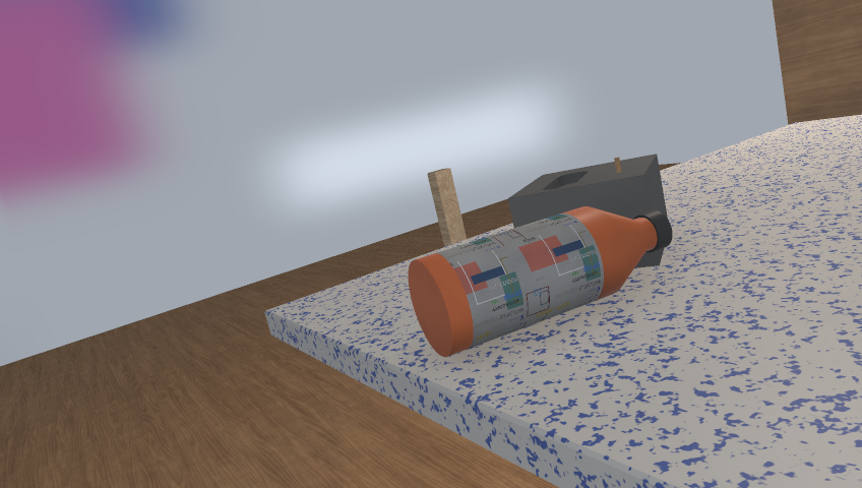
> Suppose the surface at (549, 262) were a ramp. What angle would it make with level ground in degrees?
69
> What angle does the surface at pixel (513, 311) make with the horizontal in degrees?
70
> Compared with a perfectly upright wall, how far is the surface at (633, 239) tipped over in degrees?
12
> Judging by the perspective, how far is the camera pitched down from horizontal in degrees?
10
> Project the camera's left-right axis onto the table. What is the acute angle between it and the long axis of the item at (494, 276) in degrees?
23
